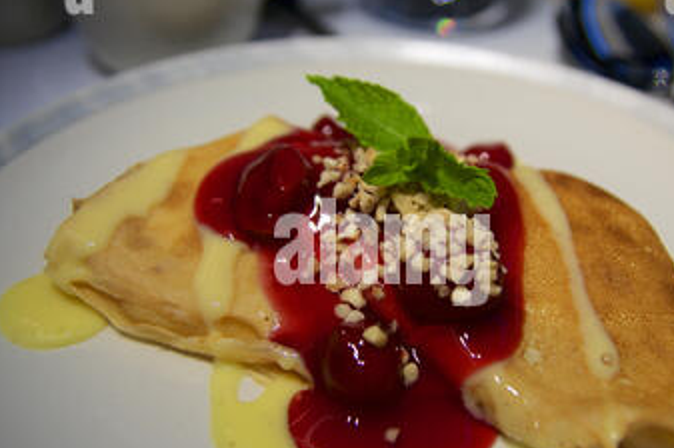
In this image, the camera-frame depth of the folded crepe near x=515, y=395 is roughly 7.9in.
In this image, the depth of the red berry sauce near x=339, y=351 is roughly 8.0in.
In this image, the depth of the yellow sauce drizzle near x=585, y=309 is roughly 8.4in.
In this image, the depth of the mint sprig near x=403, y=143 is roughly 8.9in.
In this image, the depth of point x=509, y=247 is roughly 8.8in.
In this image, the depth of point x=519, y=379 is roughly 8.0in.
